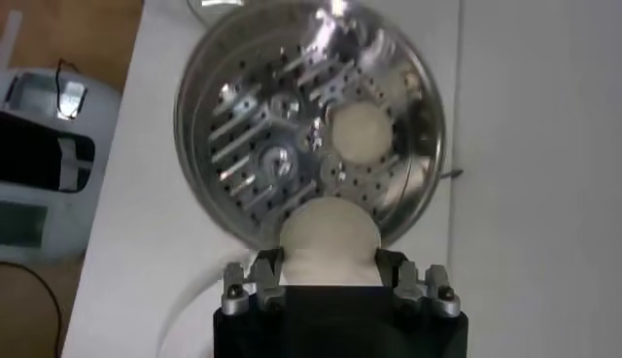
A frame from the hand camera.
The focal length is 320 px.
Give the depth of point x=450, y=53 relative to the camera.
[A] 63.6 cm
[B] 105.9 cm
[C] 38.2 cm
[A] 63.6 cm
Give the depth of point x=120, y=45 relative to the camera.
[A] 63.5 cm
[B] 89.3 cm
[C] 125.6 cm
[C] 125.6 cm
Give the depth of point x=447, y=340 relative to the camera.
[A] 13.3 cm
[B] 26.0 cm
[A] 13.3 cm
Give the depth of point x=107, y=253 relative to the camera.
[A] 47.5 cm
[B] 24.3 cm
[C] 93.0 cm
[A] 47.5 cm
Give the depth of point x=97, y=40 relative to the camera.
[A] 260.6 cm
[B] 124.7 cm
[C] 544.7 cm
[B] 124.7 cm
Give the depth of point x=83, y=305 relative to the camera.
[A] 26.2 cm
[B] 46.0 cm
[B] 46.0 cm
